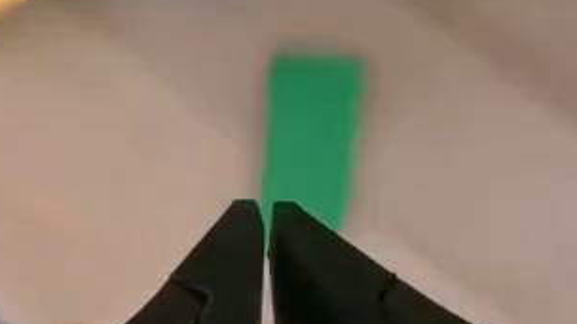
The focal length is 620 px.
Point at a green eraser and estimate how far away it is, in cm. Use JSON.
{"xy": [316, 78], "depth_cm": 13.8}
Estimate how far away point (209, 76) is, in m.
0.145
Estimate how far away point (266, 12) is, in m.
0.136
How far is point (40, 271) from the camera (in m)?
0.182
